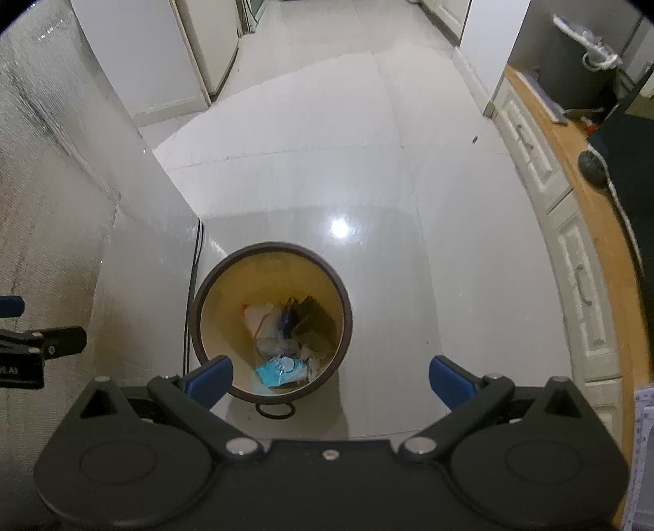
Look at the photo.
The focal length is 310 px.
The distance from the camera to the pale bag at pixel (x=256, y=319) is 58.5 centimeters.
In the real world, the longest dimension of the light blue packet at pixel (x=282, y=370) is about 9.8 centimeters.
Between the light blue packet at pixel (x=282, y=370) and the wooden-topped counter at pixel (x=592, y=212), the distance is 81.2 centimeters.
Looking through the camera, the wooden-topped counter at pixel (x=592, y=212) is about 53.0 centimeters away.
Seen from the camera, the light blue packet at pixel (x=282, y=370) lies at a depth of 57.7 centimeters.
